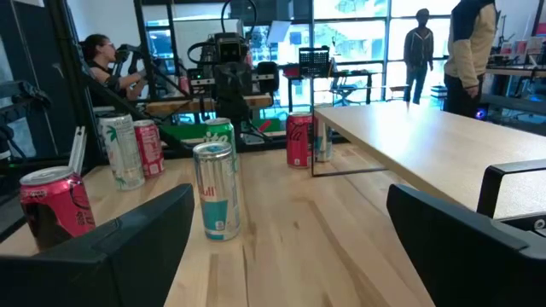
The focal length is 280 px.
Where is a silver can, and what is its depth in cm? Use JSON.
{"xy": [213, 153], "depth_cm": 35.9}
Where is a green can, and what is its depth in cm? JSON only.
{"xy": [220, 133], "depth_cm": 56.8}
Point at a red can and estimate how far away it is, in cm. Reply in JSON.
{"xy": [54, 194], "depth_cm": 32.3}
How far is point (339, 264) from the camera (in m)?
0.343
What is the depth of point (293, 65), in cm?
414.0
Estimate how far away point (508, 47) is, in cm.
314.7
